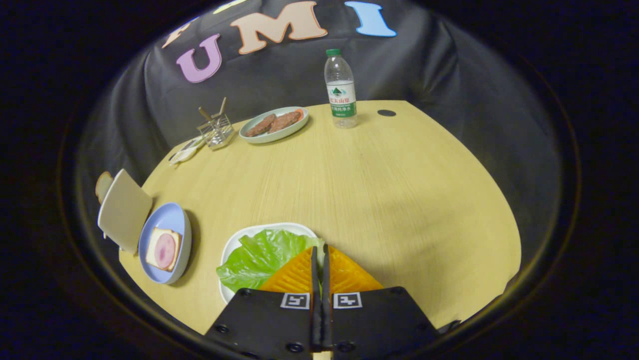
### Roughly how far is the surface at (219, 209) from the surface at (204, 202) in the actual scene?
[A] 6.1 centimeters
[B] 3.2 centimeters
[A]

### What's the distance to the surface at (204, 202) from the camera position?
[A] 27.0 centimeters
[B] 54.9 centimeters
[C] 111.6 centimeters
[A]

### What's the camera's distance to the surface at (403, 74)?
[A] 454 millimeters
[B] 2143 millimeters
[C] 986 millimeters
[A]

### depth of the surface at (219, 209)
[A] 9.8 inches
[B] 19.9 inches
[A]

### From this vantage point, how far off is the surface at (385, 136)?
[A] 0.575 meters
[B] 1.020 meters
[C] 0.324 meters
[C]

